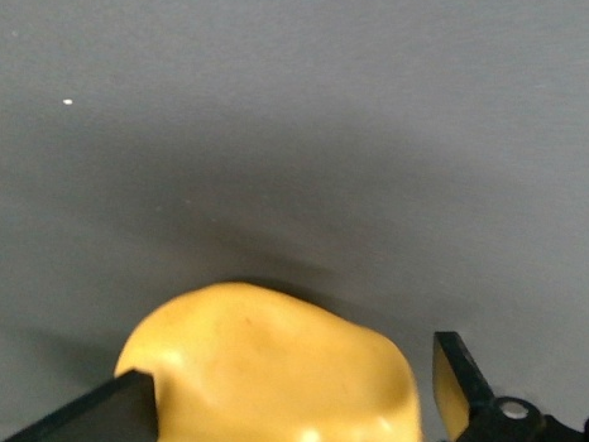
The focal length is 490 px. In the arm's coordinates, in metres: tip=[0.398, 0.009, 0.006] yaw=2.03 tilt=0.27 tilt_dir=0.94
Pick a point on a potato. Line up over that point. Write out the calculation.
Potato: pixel (278, 383)
Where the gripper would land: (294, 366)
Offset right in the picture ≈ -0.005 m
Offset up in the picture ≈ 0.015 m (measured parallel to the ground, though from here the point appears below the landing spot)
Picture right, in the arm's axes = (cos(yaw), sin(yaw)) = (cos(2.03), sin(2.03)) = (-0.443, 0.896)
Picture up, in the arm's axes = (-sin(yaw), cos(yaw)) = (-0.896, -0.443)
Move = offset right · picture right + offset up · picture up = -0.005 · (-0.443, 0.896) + 0.015 · (-0.896, -0.443) = (-0.011, -0.011) m
New position = tip + move = (0.398, 0.009) + (-0.011, -0.011) = (0.387, -0.002) m
Length of the move = √((-0.011)² + (-0.011)²) = 0.016 m
Lined up before moving (within 0.02 m)? 0.016 < 0.02, so yes
